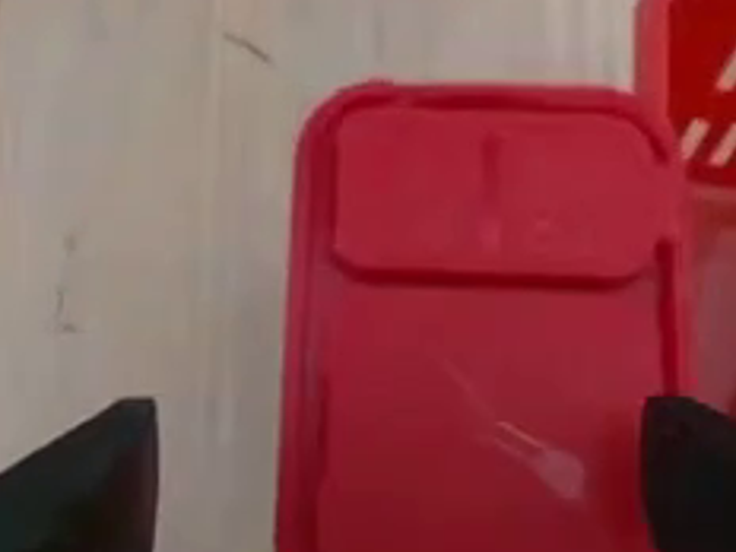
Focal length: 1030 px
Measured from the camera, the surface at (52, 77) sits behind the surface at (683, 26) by 5.0 centimeters.
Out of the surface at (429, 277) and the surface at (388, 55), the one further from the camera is the surface at (388, 55).
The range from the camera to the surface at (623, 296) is 11.8 centimeters.
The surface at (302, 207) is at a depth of 12.0 centimeters.
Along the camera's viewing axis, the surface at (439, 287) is 11.8 centimeters out.
